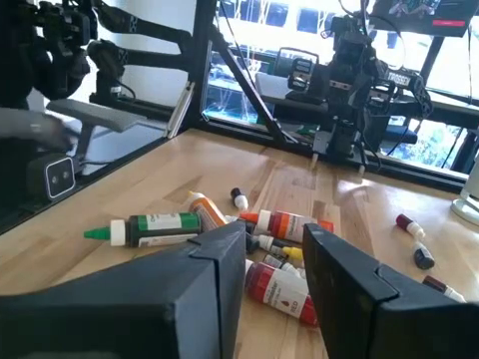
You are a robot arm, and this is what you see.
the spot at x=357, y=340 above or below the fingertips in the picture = Below.
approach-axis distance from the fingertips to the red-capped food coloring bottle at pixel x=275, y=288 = 15 cm.
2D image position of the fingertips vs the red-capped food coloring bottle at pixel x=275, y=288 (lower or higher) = Higher.
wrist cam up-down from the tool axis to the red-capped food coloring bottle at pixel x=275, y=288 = 14 cm down.
